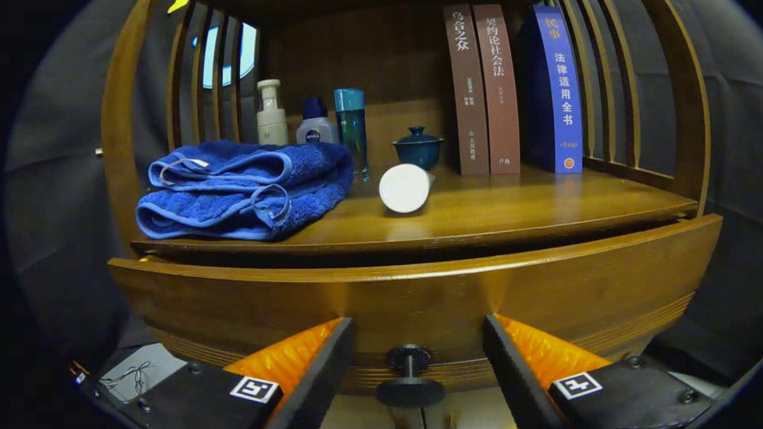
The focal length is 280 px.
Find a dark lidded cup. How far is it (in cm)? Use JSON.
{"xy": [419, 148], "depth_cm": 37.6}
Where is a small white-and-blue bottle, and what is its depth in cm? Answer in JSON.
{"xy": [314, 123], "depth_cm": 37.0}
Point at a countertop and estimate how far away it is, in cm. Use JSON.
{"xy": [548, 210], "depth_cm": 18.9}
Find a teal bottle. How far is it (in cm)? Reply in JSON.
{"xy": [351, 129], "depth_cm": 35.5}
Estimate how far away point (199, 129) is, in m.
0.27
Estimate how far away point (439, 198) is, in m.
0.25
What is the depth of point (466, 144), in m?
0.34
